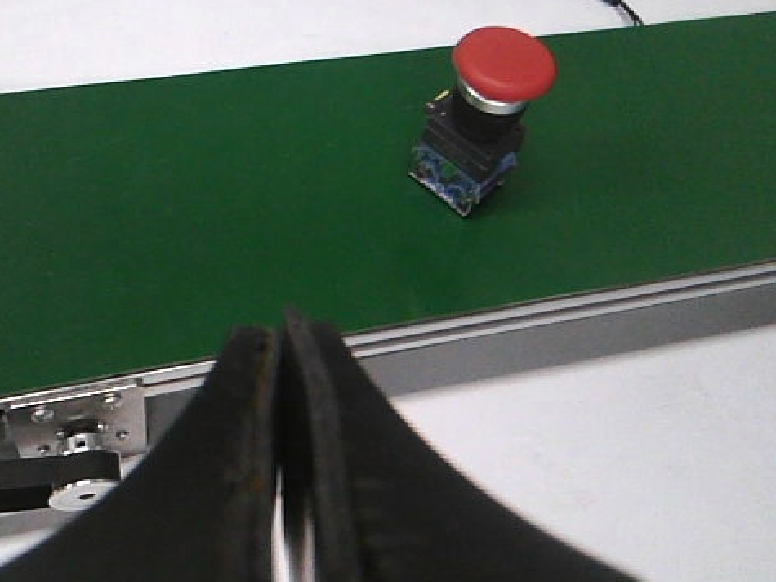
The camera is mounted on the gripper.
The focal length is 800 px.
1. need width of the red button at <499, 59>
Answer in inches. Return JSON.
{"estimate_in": 1.4}
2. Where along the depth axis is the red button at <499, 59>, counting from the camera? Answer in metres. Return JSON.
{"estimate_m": 0.291}
